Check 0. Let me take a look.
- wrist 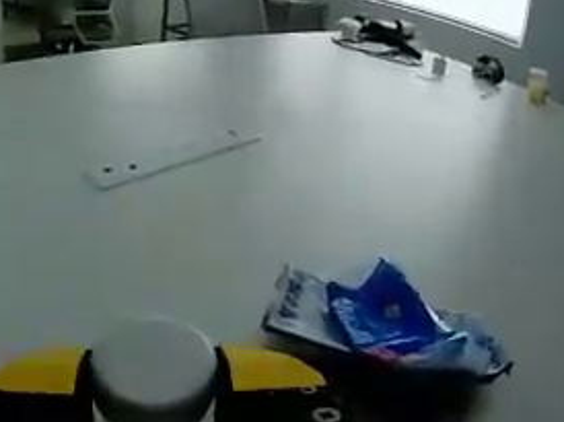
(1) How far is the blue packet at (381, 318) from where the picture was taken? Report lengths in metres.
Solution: Close to 0.348 m.
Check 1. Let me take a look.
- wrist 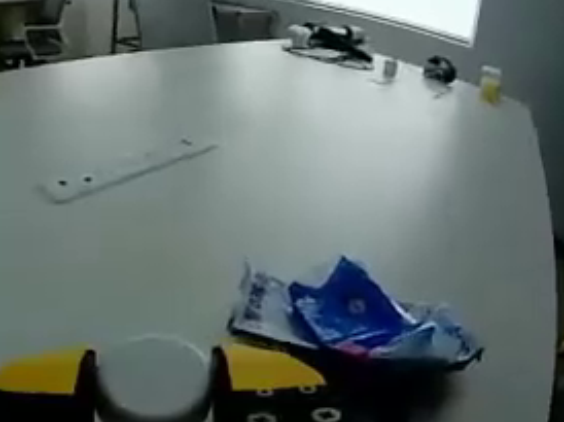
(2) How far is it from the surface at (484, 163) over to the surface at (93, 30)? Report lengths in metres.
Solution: Straight line: 3.680 m.
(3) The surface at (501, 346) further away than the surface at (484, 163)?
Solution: no
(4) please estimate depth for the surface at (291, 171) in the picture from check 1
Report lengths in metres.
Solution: About 0.657 m.
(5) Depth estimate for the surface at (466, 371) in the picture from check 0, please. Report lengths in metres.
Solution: The camera is 0.294 m from the surface at (466, 371) in the picture from check 0.
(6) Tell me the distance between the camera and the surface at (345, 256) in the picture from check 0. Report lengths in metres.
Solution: 0.469 m.
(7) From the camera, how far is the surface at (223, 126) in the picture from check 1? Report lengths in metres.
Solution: About 0.769 m from the camera.
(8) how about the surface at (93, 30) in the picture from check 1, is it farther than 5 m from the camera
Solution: no
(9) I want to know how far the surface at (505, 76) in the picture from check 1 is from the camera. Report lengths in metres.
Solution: That's 2.201 m.
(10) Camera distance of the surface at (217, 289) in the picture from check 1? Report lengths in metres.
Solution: Roughly 0.402 m.
